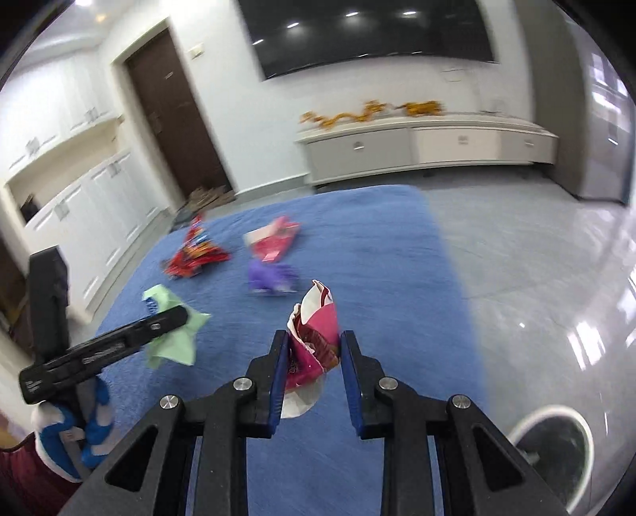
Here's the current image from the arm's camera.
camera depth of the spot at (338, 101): 1.22 meters.
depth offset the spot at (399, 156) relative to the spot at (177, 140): -0.68 meters.
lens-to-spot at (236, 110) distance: 1.28 meters.
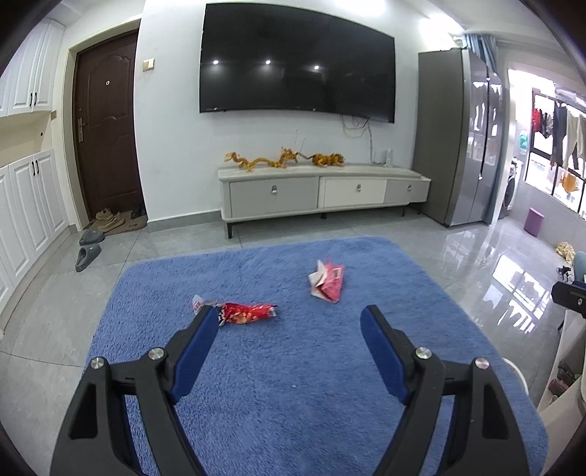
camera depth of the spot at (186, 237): 1.46 meters.
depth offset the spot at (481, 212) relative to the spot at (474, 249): 0.38 meters.
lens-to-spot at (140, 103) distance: 1.03 meters.
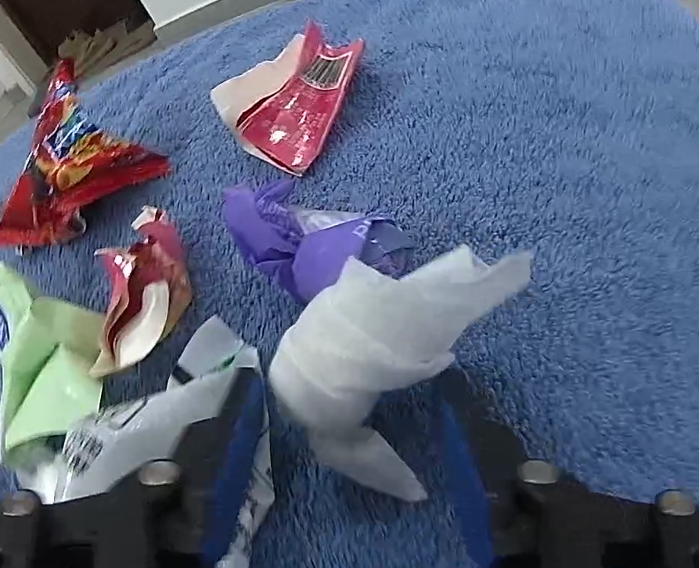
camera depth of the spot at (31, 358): 0.15 meters.
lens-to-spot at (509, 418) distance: 0.12 meters.
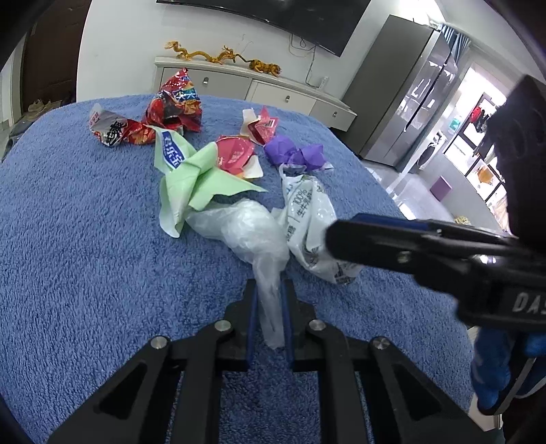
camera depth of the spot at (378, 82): 1.46 meters.
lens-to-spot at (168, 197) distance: 0.13 meters.
